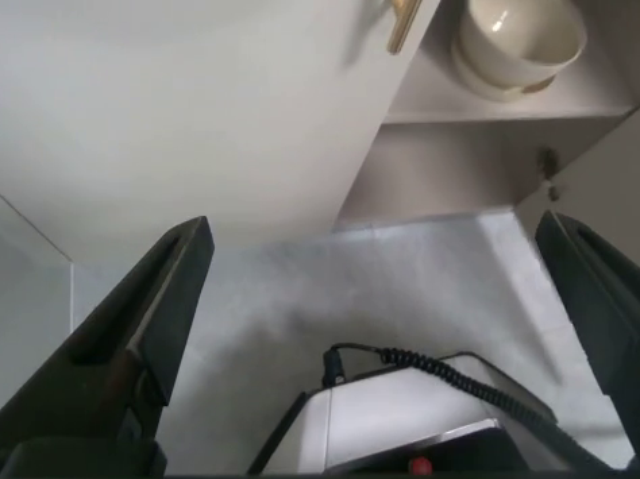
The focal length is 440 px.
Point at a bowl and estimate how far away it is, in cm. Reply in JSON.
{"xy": [517, 39], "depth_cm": 58.8}
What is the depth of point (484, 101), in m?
0.552
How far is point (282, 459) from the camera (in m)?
0.527
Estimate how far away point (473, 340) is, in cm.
86.8
